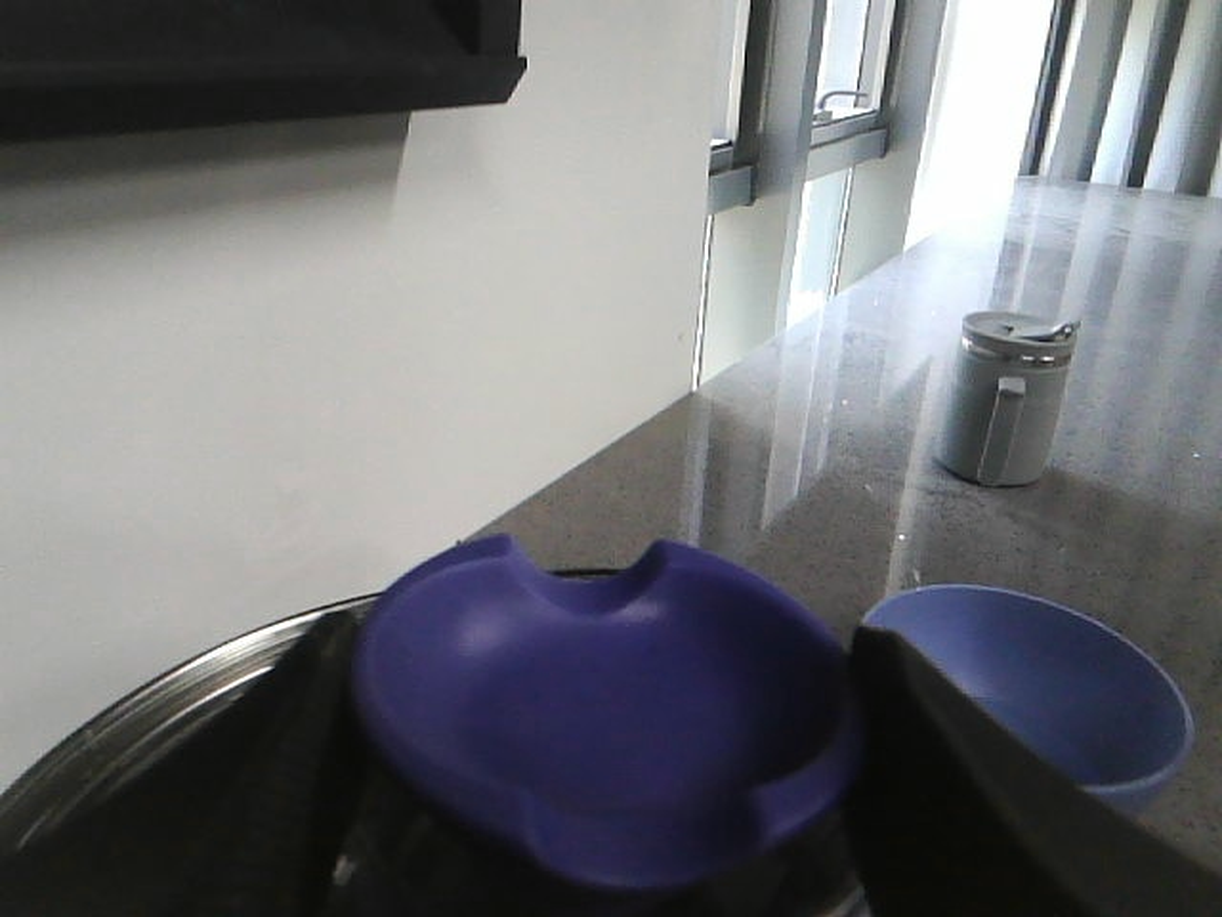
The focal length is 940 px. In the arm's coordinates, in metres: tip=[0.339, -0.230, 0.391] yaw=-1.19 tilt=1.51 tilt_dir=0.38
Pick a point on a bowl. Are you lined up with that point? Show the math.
Bowl: at (646, 725)
Spot straight below the gripper: (609, 687)
Error right in the picture ≈ 0.003 m
Error up in the picture ≈ -0.013 m
Picture right, in the arm's axes = (cos(yaw), sin(yaw)) = (cos(-1.19), sin(-1.19)) = (0.372, -0.928)
Picture up, in the arm's axes = (-sin(yaw), cos(yaw)) = (0.928, 0.372)
Move = error right × picture right + error up × picture up = 0.003 × (0.372, -0.928) + (-0.013) × (0.928, 0.372) = (-0.011, -0.008) m
New position = tip + move = (0.339, -0.230) + (-0.011, -0.008) = (0.328, -0.238) m
Length of the move = √((-0.011)² + (-0.008)²) = 0.014 m
Lined up (within 0.02 m)? 0.014 < 0.02, so yes
